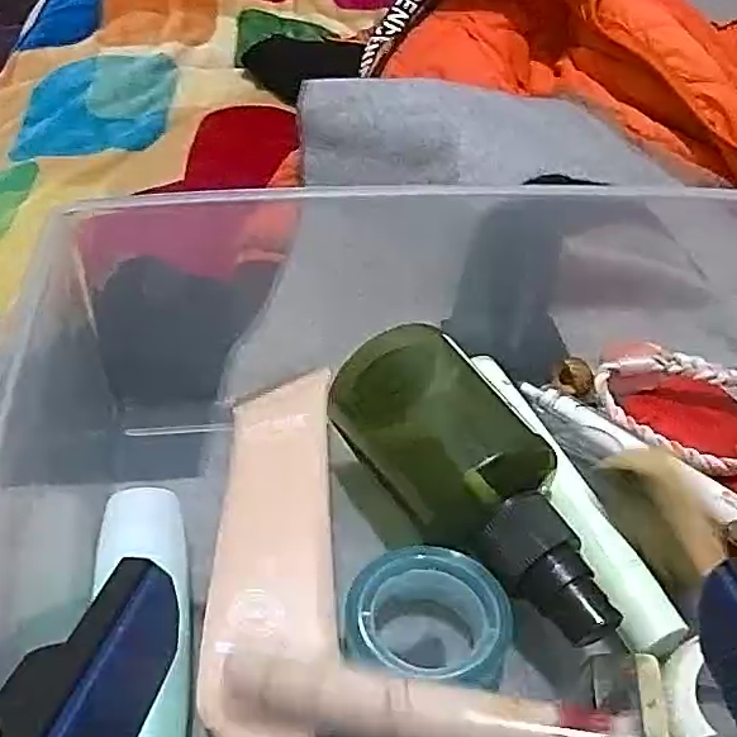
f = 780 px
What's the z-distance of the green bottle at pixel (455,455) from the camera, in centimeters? Approx. 18.3 cm.
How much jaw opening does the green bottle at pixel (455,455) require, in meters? Approx. 0.035 m.
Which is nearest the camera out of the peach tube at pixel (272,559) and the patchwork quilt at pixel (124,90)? The peach tube.
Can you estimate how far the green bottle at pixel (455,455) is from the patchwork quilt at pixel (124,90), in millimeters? Approx. 512 mm.
